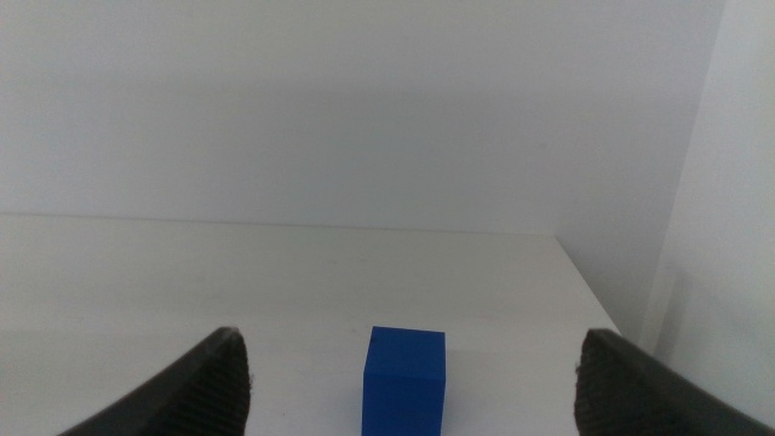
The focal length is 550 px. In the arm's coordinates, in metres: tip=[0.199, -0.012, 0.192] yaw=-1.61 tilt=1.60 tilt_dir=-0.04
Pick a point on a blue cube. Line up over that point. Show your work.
Blue cube: at (406, 378)
Spot straight below the gripper: below the image
Offset right in the image ≈ 0.008 m
Offset up in the image ≈ 0.175 m
Image right, in the arm's axes = (cos(yaw), sin(yaw)) = (cos(-1.61), sin(-1.61)) = (-0.039, -0.999)
Image up, in the arm's axes = (-sin(yaw), cos(yaw)) = (0.999, -0.039)
Move = offset right × image right + offset up × image up = 0.008 × (-0.039, -0.999) + 0.175 × (0.999, -0.039) = (0.175, -0.015) m
Goal = tip + move = (0.199, -0.012) + (0.175, -0.015) = (0.374, -0.027) m
Length of the move = √(0.175² + (-0.015)²) = 0.176 m
Lined up before the move (within 0.02 m)? 0.176 ≥ 0.02, so no
